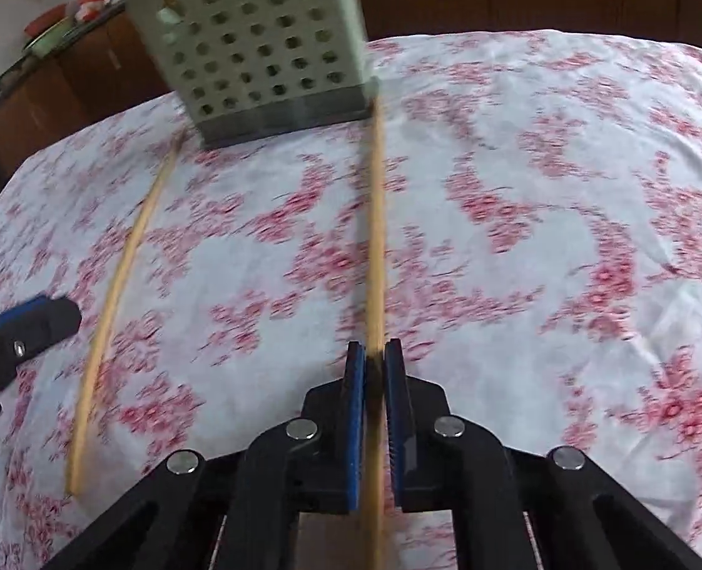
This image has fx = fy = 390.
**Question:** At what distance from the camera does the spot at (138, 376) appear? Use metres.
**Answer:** 0.153m.

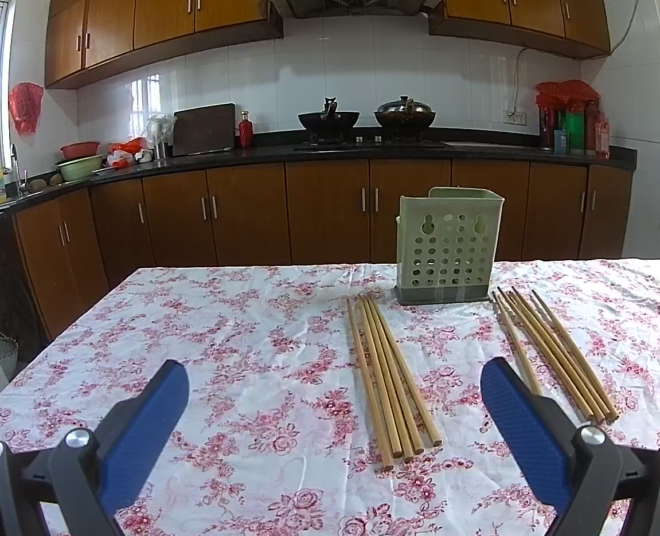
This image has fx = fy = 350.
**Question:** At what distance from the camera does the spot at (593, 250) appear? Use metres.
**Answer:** 1.573m.

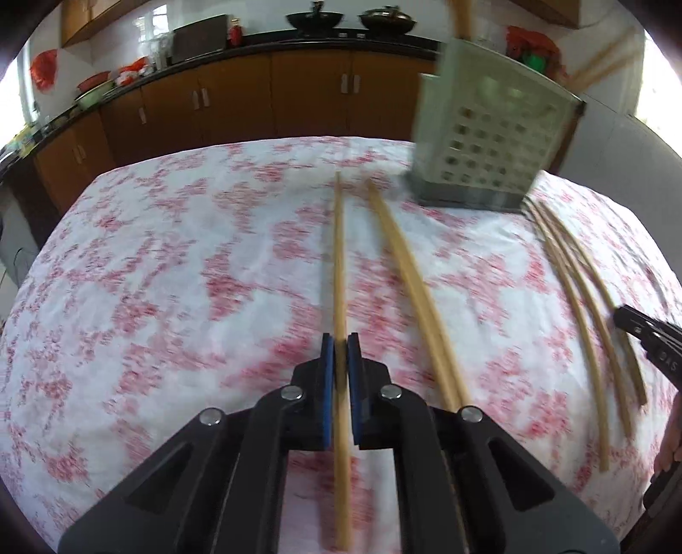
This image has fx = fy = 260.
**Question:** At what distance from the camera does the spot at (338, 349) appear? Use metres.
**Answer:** 0.124m.

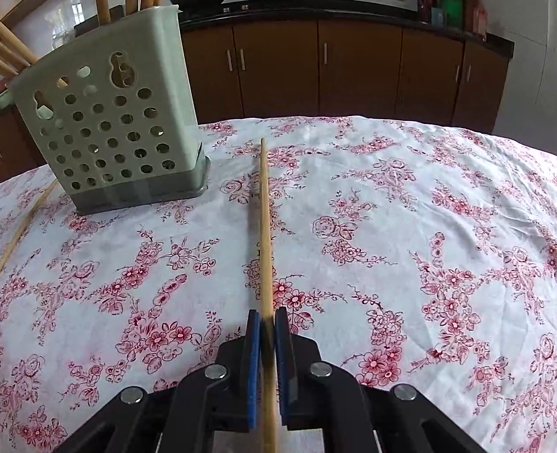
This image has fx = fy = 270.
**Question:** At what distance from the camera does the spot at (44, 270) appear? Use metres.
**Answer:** 0.156m.

